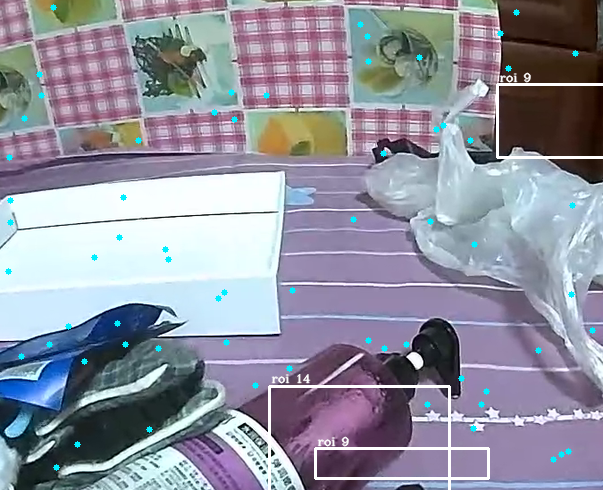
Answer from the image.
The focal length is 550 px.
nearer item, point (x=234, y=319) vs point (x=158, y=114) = Point (x=234, y=319)
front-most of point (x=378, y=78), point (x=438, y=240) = Point (x=438, y=240)
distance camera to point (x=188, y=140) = 66.2 cm
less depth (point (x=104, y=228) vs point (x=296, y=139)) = Point (x=104, y=228)
